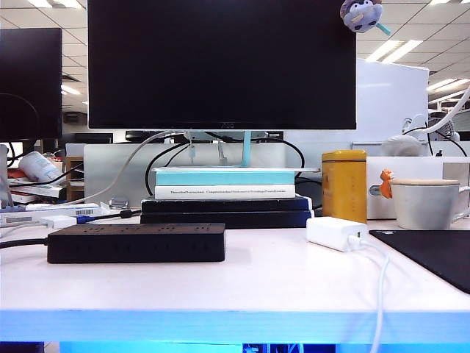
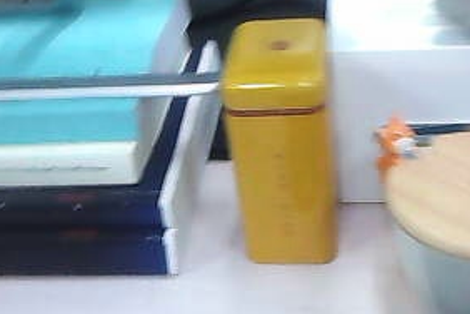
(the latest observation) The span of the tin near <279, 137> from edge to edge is 6 centimeters.
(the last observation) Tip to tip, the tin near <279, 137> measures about 15 centimeters.
